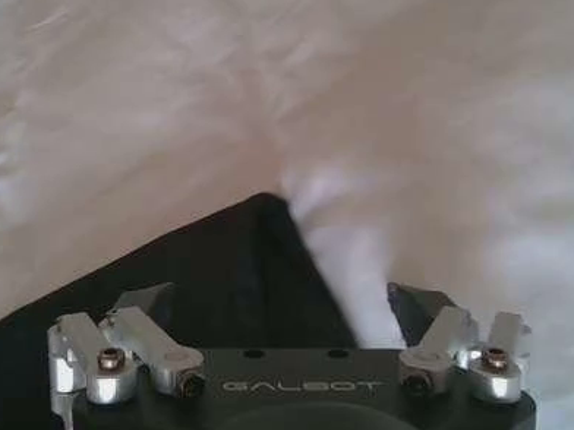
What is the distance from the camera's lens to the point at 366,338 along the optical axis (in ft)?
0.757

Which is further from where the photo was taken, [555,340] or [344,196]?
[344,196]

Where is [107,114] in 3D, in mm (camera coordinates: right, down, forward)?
(-152, -85, 477)

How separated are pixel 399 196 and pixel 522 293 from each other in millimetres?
70

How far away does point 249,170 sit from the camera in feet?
1.108

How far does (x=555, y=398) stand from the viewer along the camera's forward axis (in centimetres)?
18.6

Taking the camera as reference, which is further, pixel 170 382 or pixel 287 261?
pixel 287 261

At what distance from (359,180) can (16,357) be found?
19.6cm

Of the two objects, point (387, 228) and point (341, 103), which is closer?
point (387, 228)

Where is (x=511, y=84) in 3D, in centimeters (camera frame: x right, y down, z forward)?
(10.2, -6.0, 26.3)

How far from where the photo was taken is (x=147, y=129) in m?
0.434

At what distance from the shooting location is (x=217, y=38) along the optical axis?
45.3 cm

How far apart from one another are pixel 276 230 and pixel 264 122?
0.339 ft

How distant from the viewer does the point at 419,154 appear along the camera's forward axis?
26.7 cm

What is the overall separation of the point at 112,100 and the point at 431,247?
13.60 inches

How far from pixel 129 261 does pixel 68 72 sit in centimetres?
34.4

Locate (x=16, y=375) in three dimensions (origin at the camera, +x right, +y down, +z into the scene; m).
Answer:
(-0.136, 0.081, 0.289)

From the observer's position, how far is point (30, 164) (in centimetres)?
49.7

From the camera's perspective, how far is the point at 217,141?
376mm

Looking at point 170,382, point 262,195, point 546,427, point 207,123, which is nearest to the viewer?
point 170,382

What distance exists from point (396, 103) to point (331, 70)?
0.066m

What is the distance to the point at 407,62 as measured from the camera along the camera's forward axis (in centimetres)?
31.4

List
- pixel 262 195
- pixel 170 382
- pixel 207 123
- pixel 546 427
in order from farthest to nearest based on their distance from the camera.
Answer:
pixel 207 123 > pixel 262 195 > pixel 546 427 > pixel 170 382
